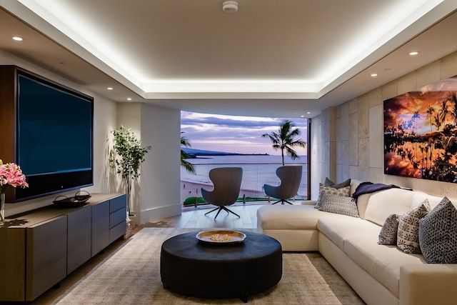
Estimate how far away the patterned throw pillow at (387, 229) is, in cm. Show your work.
Opposite edges: (390, 214), (387, 245)
Real size ≈ 28.4 cm
Size in the image = √((390 − 387)² + (245 − 214)²) = 31 px
Focal length ≈ 340 px
Distance = focal length × real size / size in the image = 340 × 28.4 / 31 = 311.5 cm
